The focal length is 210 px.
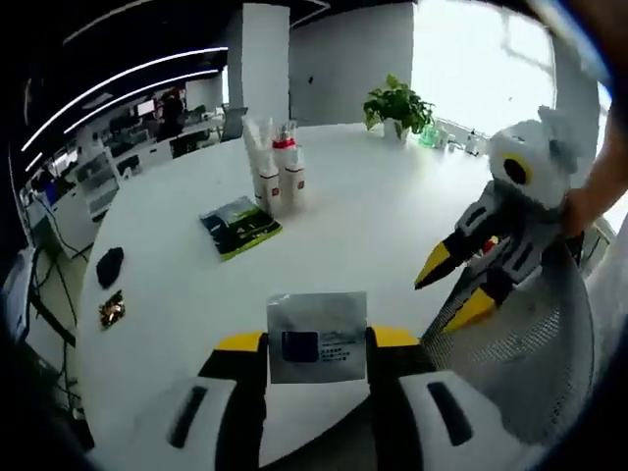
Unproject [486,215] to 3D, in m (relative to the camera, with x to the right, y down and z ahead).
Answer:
(0.151, -0.018, 0.139)

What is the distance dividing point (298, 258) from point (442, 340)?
223 millimetres

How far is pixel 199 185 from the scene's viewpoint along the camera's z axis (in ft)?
1.700

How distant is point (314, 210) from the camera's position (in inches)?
15.76

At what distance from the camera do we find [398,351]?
0.239 ft

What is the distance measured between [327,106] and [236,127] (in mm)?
1680

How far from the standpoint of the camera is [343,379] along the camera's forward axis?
0.090 meters

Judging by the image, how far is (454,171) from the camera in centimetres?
67.3

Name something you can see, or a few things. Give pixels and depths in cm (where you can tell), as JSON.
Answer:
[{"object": "gold packet", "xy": [110, 310]}, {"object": "silvery sachet", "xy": [317, 336], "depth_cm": 11.6}, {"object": "round white table", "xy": [363, 226], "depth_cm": 36.0}, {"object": "potted plant", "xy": [396, 103], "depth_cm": 84.2}]

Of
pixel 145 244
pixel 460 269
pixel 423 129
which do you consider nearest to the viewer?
pixel 460 269

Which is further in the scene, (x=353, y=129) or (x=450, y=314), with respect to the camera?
(x=353, y=129)

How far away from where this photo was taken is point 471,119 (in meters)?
1.504

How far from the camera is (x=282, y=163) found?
1.148 ft

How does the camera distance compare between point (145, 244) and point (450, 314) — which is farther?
point (145, 244)

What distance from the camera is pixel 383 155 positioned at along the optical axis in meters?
0.739

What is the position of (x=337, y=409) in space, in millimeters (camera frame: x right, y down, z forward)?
(18, 161, 140)

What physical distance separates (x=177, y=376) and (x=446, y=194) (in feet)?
2.192

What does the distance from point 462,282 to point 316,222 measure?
0.270m
